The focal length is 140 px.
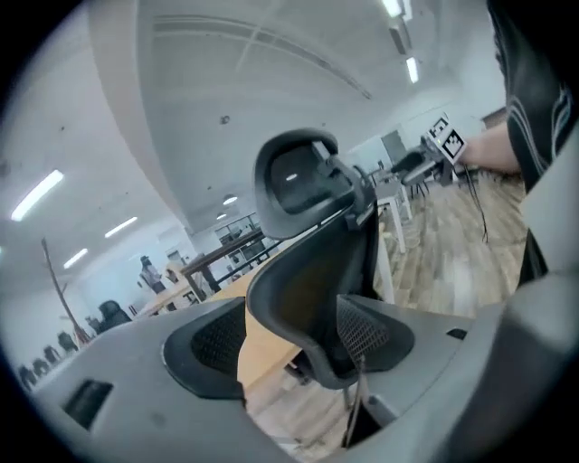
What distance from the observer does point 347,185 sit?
259mm

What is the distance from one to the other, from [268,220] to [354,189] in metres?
0.17

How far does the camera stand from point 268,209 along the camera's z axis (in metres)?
0.23

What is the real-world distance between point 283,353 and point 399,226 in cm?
171.0

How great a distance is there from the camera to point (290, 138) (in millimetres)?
236

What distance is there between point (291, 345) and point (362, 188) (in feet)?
1.35

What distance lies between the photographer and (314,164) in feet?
0.88

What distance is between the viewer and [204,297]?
39.31 inches

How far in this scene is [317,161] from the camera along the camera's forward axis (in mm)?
268

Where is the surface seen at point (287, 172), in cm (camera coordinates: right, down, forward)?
(-0.9, -11.7, 25.9)

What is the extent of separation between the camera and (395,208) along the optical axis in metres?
1.32

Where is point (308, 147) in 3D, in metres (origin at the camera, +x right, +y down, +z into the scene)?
(0.034, -0.174, 0.259)

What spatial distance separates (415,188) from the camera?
292.5 centimetres

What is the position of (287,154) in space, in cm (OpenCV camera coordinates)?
(-0.9, -15.2, 24.9)

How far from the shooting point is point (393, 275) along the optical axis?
1.25 meters
